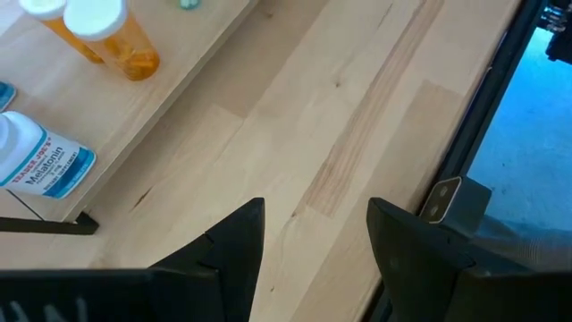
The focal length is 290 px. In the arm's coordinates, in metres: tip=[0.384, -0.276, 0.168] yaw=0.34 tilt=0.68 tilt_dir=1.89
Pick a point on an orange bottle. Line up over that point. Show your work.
Orange bottle: pixel (50, 14)
Going straight down, the gripper lands at: (298, 243)
Error right in the image: about -0.191 m
Error up in the image: about 0.163 m
Image right, in the arm's axes = (cos(yaw), sin(yaw)) = (cos(0.34), sin(0.34)) = (0.943, 0.333)
Image up, in the arm's axes = (-sin(yaw), cos(yaw)) = (-0.333, 0.943)
Move = error right * image right + error up * image up = -0.191 * (0.943, 0.333) + 0.163 * (-0.333, 0.943) = (-0.234, 0.090) m
New position = tip + move = (0.384, -0.276) + (-0.234, 0.090) = (0.150, -0.186) m
Distance to move = sqrt((-0.234)^2 + 0.090^2) = 0.251 m
Lined up before moving (within 0.02 m)? 0.251 >= 0.02, so no
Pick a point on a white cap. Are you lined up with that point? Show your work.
White cap: pixel (94, 17)
Going straight down, the gripper lands at: (298, 243)
Error right in the image: about -0.153 m
Error up in the image: about 0.156 m
Image right, in the arm's axes = (cos(yaw), sin(yaw)) = (cos(0.34), sin(0.34)) = (0.943, 0.333)
Image up, in the arm's axes = (-sin(yaw), cos(yaw)) = (-0.333, 0.943)
Move = error right * image right + error up * image up = -0.153 * (0.943, 0.333) + 0.156 * (-0.333, 0.943) = (-0.196, 0.096) m
New position = tip + move = (0.384, -0.276) + (-0.196, 0.096) = (0.188, -0.180) m
Distance to move = sqrt((-0.196)^2 + 0.096^2) = 0.218 m
Lined up (within 0.02 m)? 0.218 >= 0.02, so no
